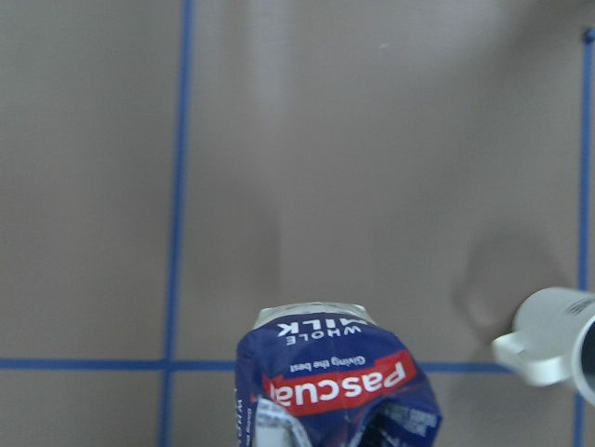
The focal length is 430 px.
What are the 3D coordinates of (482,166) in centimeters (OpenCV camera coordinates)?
(18.7, -6.1, 43.8)

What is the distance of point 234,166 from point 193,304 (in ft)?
0.47

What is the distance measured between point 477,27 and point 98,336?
1.604ft

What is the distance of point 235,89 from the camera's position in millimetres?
431

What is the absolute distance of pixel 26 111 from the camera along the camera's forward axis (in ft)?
1.38

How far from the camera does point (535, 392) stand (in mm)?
436

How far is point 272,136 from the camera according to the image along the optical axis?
43.2cm

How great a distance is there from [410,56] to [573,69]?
170 mm

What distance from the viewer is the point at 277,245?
16.92 inches

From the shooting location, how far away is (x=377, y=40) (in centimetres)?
43.3

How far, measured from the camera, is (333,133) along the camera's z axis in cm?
43.3

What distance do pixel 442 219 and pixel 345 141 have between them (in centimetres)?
12.6

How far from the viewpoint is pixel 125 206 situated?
0.42m

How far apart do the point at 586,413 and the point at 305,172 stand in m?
0.38

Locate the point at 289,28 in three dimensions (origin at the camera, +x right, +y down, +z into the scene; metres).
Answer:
(-0.008, -0.196, 0.429)

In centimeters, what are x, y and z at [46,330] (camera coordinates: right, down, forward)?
(-24.6, 10.1, 42.1)

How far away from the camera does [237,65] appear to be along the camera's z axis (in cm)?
43.1

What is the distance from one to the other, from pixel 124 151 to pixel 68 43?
0.12m
